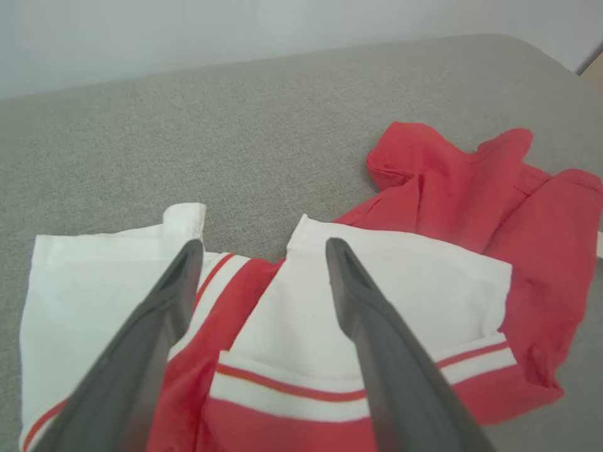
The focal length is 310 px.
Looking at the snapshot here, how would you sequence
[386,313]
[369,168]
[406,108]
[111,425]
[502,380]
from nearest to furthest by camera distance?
[111,425], [386,313], [502,380], [369,168], [406,108]

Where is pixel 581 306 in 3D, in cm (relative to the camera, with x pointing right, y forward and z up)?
(19.6, 22.7, -5.7)

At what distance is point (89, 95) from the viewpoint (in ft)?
0.913

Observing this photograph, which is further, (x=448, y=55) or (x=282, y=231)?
(x=448, y=55)

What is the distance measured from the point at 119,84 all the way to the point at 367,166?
0.266 m

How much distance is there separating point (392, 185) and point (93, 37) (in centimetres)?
43.9

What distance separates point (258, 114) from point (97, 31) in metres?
0.291

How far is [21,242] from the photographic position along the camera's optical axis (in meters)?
0.175

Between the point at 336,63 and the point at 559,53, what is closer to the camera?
the point at 336,63

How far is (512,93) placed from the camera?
44.2 centimetres

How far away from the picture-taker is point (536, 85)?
0.486 m

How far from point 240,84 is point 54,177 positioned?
20.9 cm

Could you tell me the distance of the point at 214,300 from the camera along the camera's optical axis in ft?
0.492

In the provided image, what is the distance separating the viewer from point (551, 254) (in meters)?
0.244

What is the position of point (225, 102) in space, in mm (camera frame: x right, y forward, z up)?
(-76, 305, 126)

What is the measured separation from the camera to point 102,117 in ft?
0.848

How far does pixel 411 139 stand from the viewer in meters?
0.276

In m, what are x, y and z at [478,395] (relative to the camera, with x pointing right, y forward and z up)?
(0.095, 0.167, -0.091)

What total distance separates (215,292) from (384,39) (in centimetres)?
67.9

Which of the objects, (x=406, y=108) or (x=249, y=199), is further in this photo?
(x=406, y=108)

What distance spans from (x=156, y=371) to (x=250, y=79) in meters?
0.341

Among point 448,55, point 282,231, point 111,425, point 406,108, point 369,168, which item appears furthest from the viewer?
point 448,55

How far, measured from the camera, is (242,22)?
0.478m
